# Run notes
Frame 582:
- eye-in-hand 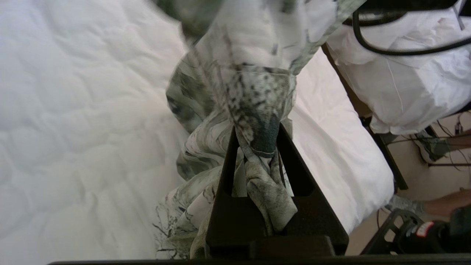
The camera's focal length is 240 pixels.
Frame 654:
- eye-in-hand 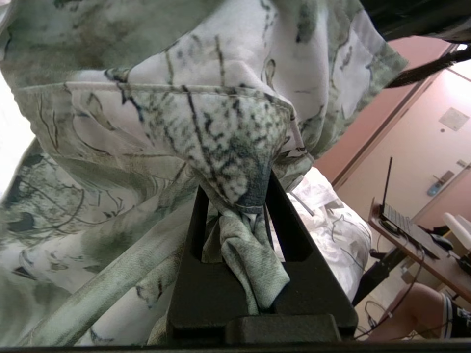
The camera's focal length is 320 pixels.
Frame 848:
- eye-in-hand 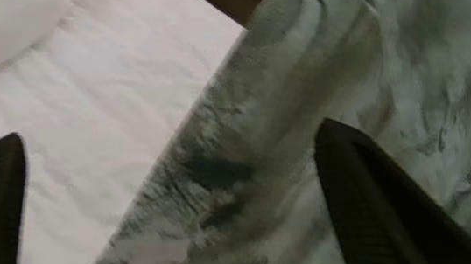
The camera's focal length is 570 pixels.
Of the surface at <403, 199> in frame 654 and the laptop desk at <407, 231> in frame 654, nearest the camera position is the laptop desk at <407, 231> in frame 654.
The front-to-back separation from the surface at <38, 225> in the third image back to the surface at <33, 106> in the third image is 5.6 in.
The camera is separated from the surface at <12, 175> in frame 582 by 12.8 in.
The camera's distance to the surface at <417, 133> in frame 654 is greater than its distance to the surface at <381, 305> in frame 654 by 49.3 in.
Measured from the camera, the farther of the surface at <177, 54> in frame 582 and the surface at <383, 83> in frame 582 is the surface at <383, 83> in frame 582.
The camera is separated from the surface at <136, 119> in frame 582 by 15.9 in.
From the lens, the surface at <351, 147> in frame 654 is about 104.6 in away.
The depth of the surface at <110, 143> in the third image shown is 30.8 in.
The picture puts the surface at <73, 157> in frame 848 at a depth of 29.8 in.
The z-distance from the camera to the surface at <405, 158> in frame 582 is 63.6 in.
